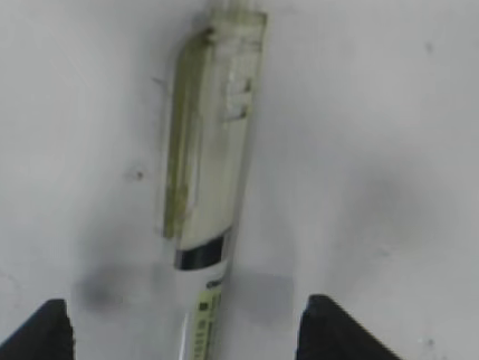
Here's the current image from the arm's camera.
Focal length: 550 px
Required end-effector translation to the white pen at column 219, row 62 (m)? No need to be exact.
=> Right: 0.01 m, up: 0.05 m, forward: 0.00 m
